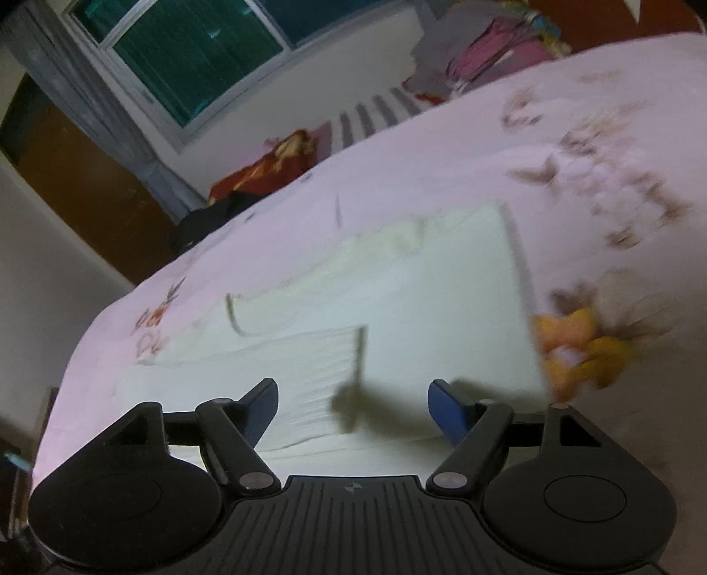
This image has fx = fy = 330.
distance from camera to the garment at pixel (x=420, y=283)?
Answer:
219mm
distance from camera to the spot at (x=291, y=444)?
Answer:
195mm
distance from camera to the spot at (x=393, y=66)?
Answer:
1350mm
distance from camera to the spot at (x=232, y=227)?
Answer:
493mm
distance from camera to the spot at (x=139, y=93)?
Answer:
1295mm
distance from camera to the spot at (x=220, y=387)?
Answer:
268mm
